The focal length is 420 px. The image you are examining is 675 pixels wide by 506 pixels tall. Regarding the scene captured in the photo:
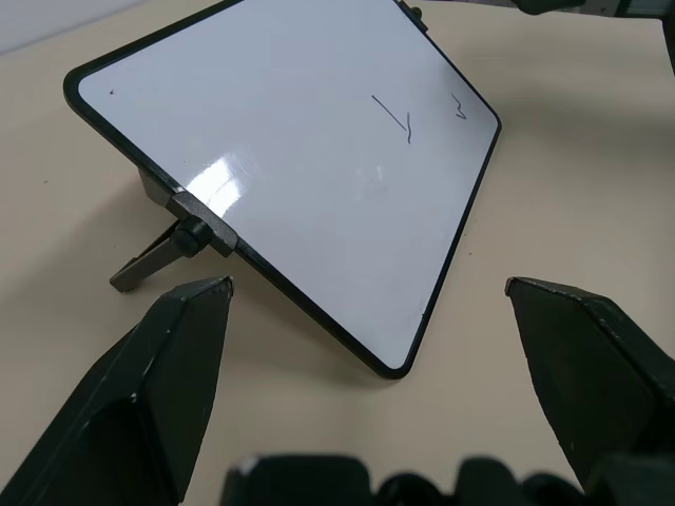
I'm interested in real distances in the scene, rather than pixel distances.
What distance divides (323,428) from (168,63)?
18.8cm

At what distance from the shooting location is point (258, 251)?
0.19 m

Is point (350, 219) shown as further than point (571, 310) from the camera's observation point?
Yes

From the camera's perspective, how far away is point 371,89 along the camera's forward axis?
28.2 cm

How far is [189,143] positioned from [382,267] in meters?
0.12

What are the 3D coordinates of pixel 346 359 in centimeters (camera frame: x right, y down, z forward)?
(0.5, 5.5, 22.1)

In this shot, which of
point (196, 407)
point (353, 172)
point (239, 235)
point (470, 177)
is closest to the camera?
point (196, 407)

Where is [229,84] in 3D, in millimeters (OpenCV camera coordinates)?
(-56, -89, 212)

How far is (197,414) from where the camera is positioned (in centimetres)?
7.6

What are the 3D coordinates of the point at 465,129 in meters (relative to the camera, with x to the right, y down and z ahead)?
(0.104, -0.104, 0.335)

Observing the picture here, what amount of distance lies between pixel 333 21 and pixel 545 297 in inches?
10.52

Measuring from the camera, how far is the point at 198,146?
189 mm

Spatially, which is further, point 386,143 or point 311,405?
point 386,143

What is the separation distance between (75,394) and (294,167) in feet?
0.57

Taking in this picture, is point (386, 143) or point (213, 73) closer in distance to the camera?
point (213, 73)

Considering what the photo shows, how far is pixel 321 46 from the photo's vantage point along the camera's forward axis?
266mm

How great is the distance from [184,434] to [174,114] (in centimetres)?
15.9

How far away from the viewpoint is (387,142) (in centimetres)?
27.1

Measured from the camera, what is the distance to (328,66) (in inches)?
10.35

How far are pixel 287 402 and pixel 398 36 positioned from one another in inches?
11.40

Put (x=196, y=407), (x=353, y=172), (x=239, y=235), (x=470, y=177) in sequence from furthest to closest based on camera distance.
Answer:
1. (x=470, y=177)
2. (x=353, y=172)
3. (x=239, y=235)
4. (x=196, y=407)

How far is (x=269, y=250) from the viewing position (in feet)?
0.63

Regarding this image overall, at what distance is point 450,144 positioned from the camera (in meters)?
0.31
